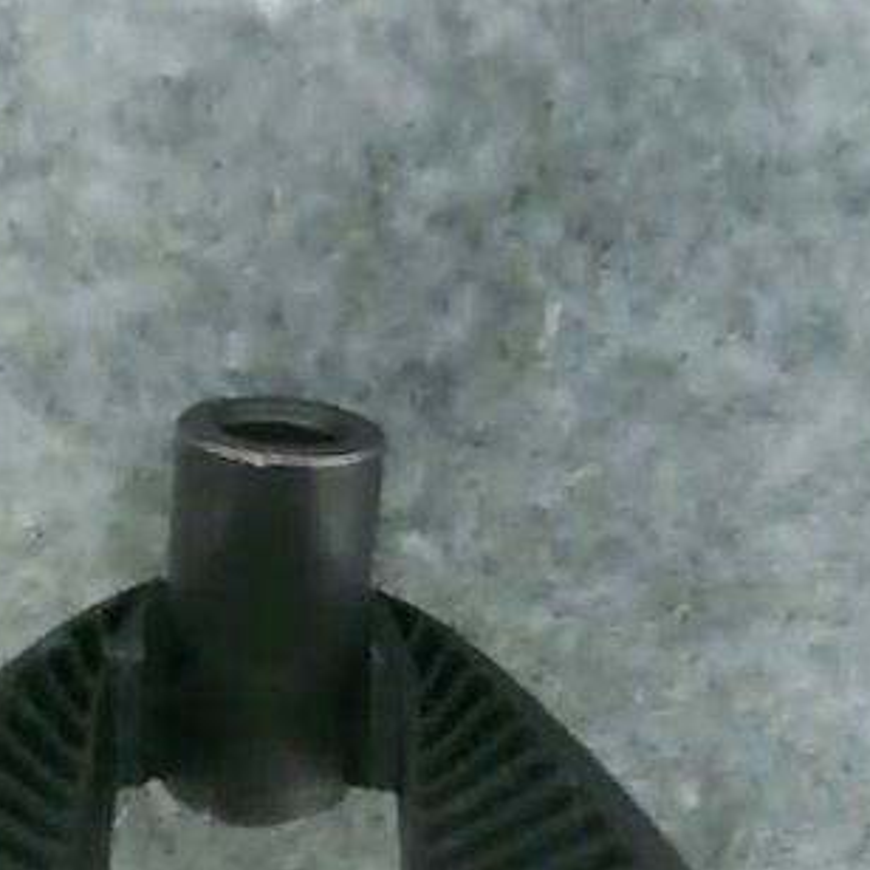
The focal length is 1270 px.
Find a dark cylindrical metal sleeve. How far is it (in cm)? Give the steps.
Position in the image: (275, 475)
Endpoints: (258, 821), (282, 398)
Size in pixels = √((282 − 258)² + (821 − 398)²) = 424 px
Physical size ≈ 3.9 cm
Depth = focal length × physical size ÷ size in pixels = 1270 × 3.9 ÷ 424 = 11.7 cm
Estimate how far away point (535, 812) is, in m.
0.097
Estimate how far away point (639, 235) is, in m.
0.131
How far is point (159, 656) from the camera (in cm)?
11.7
